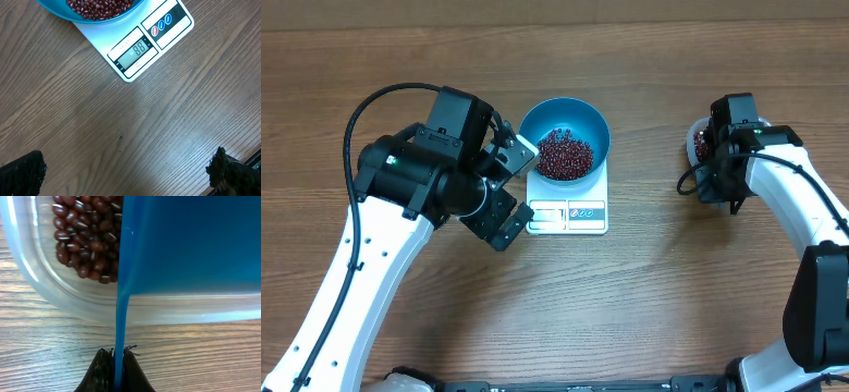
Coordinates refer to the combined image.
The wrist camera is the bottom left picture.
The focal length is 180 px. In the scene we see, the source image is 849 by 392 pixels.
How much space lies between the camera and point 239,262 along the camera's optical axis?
0.503 feet

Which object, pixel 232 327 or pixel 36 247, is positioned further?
pixel 232 327

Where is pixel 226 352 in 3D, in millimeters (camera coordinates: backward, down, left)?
(-187, 61, -99)

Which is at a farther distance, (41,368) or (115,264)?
(41,368)

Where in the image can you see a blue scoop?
(209,245)

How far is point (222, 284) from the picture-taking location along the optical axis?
161mm

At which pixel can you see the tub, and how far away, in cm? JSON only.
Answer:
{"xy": [56, 294], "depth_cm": 13.6}

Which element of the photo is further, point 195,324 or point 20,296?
point 195,324

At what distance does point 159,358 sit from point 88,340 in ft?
0.231

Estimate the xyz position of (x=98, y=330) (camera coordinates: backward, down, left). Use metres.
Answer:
(-0.152, 0.031, 0.028)

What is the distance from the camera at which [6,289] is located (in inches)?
5.03

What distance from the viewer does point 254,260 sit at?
155mm

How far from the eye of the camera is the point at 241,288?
168 mm

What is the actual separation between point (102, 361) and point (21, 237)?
10.4cm

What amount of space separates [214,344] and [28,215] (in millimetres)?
197

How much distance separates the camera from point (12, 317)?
0.440ft

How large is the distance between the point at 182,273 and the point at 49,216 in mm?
110

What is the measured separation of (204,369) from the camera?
18.7 centimetres

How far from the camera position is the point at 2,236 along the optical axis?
0.118 meters
